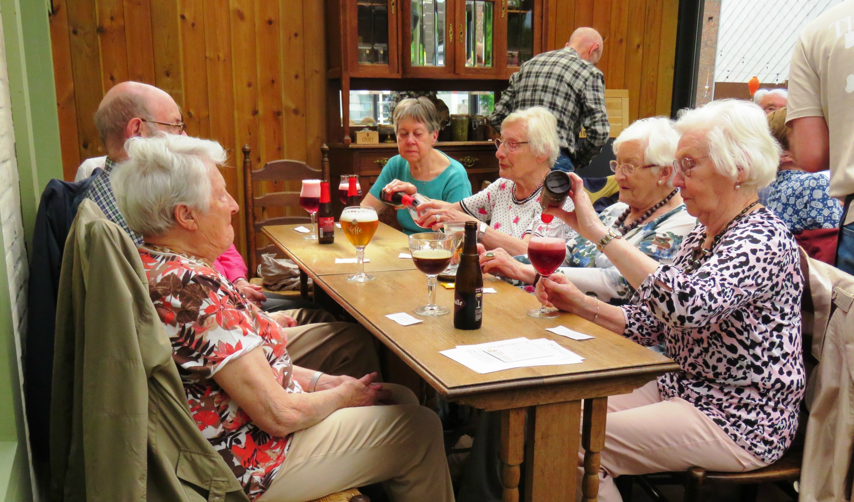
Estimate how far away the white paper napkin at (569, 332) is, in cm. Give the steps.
Edge pixels: (546, 328), (593, 338)
Physical span ≈ 11.4 cm
Span in the image = √((593 − 546)² + (338 − 328)²) = 48 px
Focal length ≈ 630 px
Depth = focal length × physical span / span in the image = 630 × 11.4 / 48 = 149.6 cm
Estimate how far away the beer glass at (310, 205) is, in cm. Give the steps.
Edge pixels: (311, 179), (307, 239)
Physical span ≈ 25.9 cm
Span in the image = √((311 − 307)² + (239 − 179)²) = 60 px
Depth = focal length × physical span / span in the image = 630 × 25.9 / 60 = 271.9 cm
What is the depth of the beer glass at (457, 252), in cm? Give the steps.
Edge pixels: (454, 221), (452, 277)
Physical span ≈ 17.1 cm
Span in the image = √((454 − 452)² + (277 − 221)²) = 56 px
Depth = focal length × physical span / span in the image = 630 × 17.1 / 56 = 192.4 cm
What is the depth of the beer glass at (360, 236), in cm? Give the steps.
Edge pixels: (359, 206), (359, 281)
Physical span ≈ 24.4 cm
Span in the image = 281 − 206 = 75 px
Depth = focal length × physical span / span in the image = 630 × 24.4 / 75 = 205.0 cm
